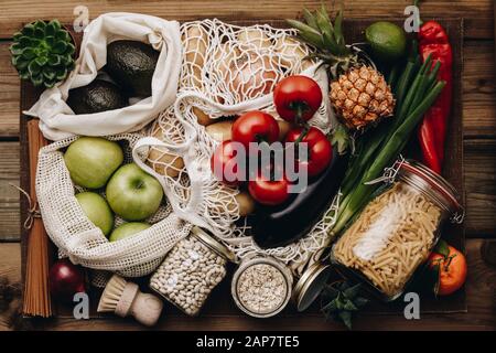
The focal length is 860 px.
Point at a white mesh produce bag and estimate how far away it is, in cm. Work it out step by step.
Position in the image: (213, 97)
Edges: (217, 236), (235, 27)
Size in pixels = √((235 - 217)² + (236 - 27)²) = 210 px
True size ≈ 27.3 cm
Distance from the camera = focal length × true size / size in pixels = 860 × 27.3 / 210 = 111.8 cm
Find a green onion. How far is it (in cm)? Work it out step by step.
Position in the image: (386, 147)
Edges: (331, 237), (437, 70)
Size in pixels = √((437 - 331)² + (237 - 70)²) = 198 px
True size ≈ 25.7 cm
Distance from the camera = focal length × true size / size in pixels = 860 × 25.7 / 198 = 111.6 cm
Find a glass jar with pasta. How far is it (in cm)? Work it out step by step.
Position in the image: (397, 228)
Edges: (359, 277), (439, 175)
Size in pixels = √((439 - 359)² + (277 - 175)²) = 130 px
True size ≈ 16.2 cm
Distance from the camera = focal length × true size / size in pixels = 860 × 16.2 / 130 = 107.2 cm
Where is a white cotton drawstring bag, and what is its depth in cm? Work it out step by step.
Position in the image: (96, 60)
Edges: (44, 135), (179, 24)
Size in pixels = √((179 - 44)² + (135 - 24)²) = 175 px
True size ≈ 22.6 cm
Distance from the camera = focal length × true size / size in pixels = 860 × 22.6 / 175 = 111.1 cm
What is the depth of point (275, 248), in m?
1.114
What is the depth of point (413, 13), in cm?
116.0
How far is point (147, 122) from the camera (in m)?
1.130
